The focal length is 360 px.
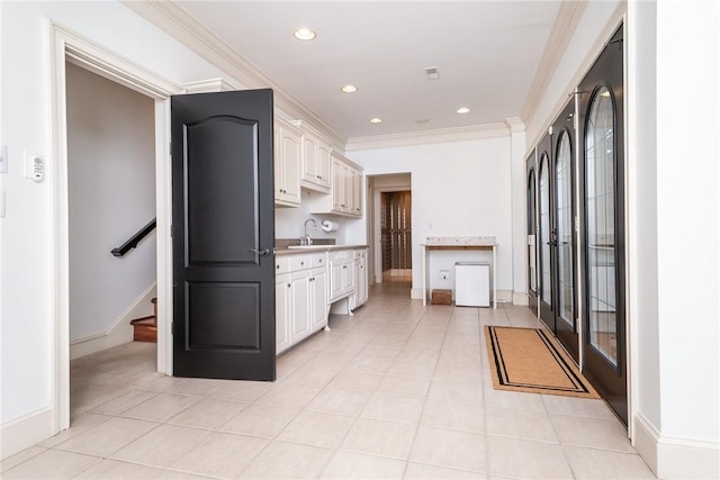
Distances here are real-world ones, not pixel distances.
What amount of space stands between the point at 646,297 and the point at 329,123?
4.66 metres

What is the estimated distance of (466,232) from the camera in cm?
589

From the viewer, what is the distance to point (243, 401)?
7.36ft

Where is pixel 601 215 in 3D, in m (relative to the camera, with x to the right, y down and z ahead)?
(1.47, -0.15, 2.21)

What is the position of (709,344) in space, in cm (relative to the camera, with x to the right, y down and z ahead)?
(136, 41, 141)

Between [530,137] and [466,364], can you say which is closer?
[466,364]

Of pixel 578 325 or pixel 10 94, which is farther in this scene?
pixel 578 325

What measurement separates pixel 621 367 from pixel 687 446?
1.59 ft

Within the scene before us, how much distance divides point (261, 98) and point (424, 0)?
1384 mm

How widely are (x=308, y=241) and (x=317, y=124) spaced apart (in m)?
1.77

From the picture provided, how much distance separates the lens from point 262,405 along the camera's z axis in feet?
7.18

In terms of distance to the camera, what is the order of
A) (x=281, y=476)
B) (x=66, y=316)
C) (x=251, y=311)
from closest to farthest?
(x=281, y=476), (x=66, y=316), (x=251, y=311)

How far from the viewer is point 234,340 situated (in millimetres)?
2615

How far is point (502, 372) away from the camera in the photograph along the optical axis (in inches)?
105

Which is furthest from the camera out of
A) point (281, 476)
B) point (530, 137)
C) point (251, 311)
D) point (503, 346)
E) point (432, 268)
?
point (432, 268)

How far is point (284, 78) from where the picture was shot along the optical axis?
154 inches

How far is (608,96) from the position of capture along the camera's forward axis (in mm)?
2066

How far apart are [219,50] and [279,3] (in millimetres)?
845

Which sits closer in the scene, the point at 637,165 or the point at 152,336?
the point at 637,165

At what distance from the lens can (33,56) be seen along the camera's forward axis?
1828 millimetres

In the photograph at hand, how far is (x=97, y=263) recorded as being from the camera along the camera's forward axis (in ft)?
11.3

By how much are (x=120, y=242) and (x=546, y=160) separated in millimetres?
4476

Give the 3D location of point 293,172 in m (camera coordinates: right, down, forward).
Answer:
(-0.71, -0.71, 3.85)
